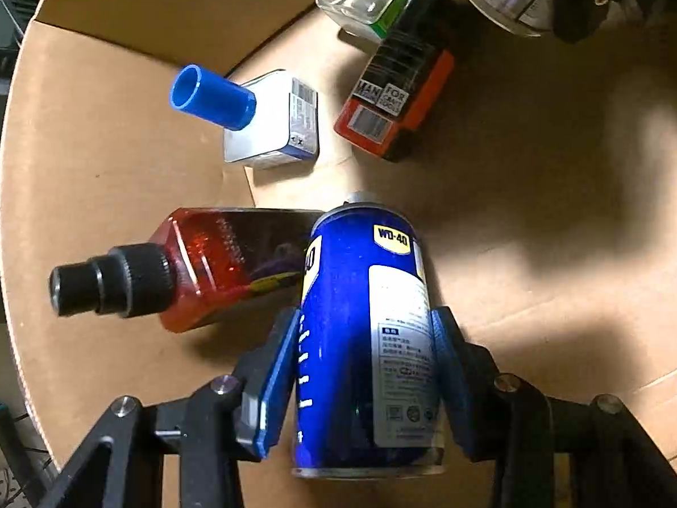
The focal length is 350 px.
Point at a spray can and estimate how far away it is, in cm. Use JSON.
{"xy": [366, 389], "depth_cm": 8.7}
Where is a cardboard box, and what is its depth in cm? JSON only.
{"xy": [613, 205], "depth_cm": 14.1}
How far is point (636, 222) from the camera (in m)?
0.136
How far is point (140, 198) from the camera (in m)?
0.141
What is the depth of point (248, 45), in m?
0.202
